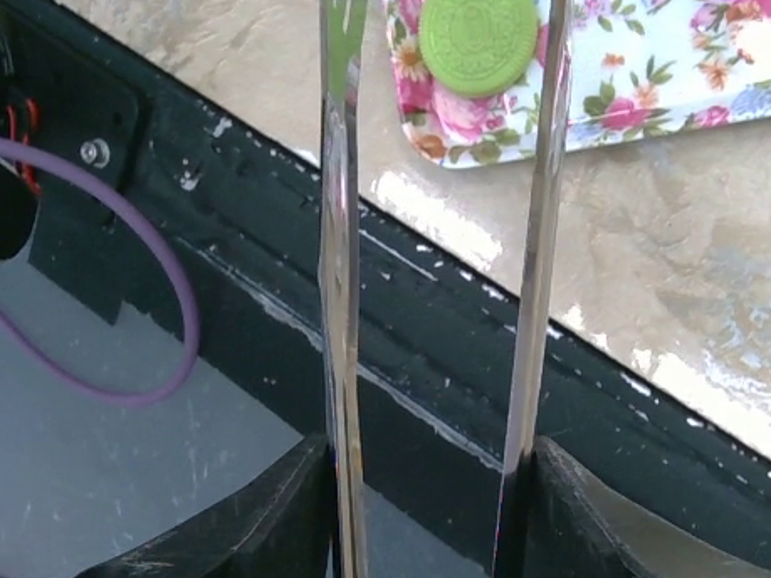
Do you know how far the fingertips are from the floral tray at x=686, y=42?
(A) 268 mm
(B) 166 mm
(B)
